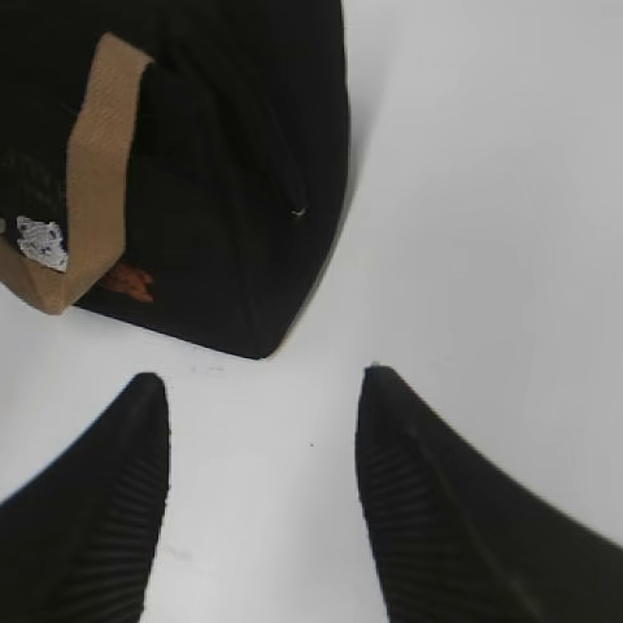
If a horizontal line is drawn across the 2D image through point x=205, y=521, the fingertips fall above it.
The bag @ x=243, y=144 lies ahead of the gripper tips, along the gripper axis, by 0.159 m.
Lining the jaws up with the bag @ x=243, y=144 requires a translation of 0.005 m left and 0.019 m up.
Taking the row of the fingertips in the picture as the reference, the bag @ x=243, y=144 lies above it.
